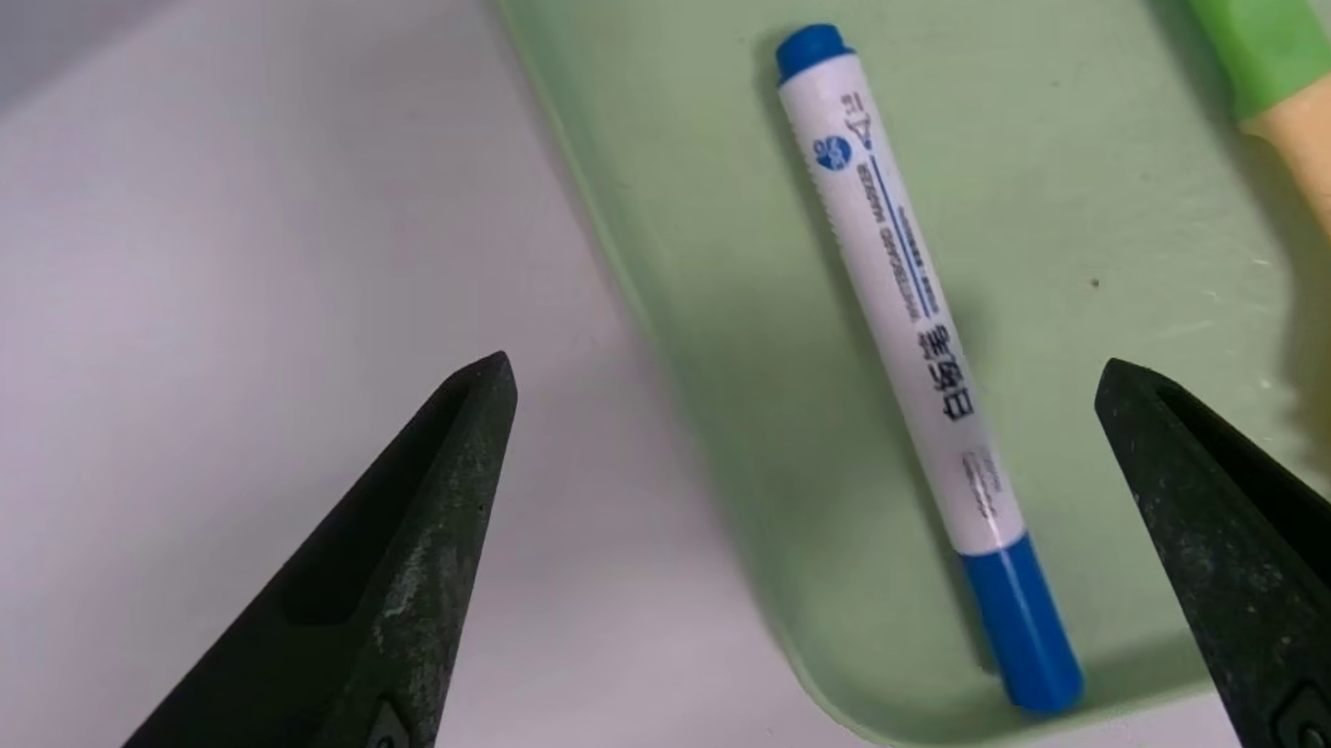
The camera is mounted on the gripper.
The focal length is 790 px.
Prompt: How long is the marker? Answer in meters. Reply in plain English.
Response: The maximum extent of the marker is roughly 0.146m.

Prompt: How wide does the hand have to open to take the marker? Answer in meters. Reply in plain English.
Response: A grasp on the marker requires a jaw opening of about 0.015m.

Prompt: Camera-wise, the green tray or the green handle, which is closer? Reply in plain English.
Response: Looking at the green tray and the green handle, the camera sits closer to the green handle.

